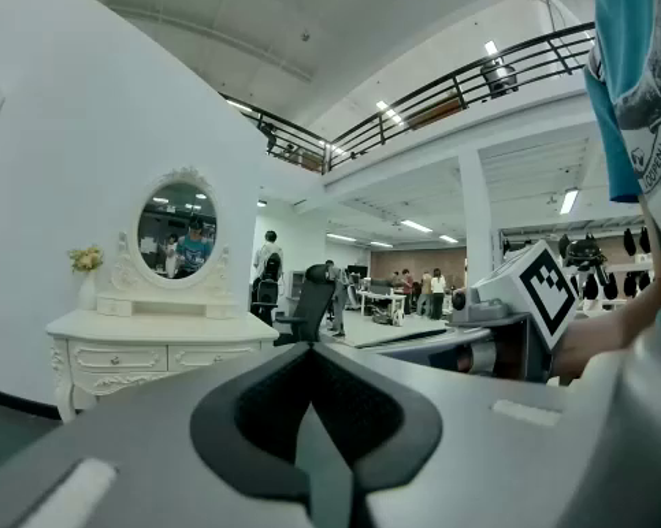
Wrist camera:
viewer distance to the dressing table at pixel (158,346) (centimeters) = 61
the dressing table at pixel (158,346)–the spot at (300,140) distance (centimeters) = 370
how much farther the spot at (300,140) is than the spot at (122,175) (centimeters) = 256
camera-to-spot at (340,260) distance (centimeters) = 545
depth to the spot at (229,126) (centimeters) = 111
Euclidean distance the spot at (197,297) to the spot at (383,189) (centimeters) = 314
the spot at (427,204) depth (from camera) (centimeters) = 411
range to the spot at (197,297) (centimeters) = 102
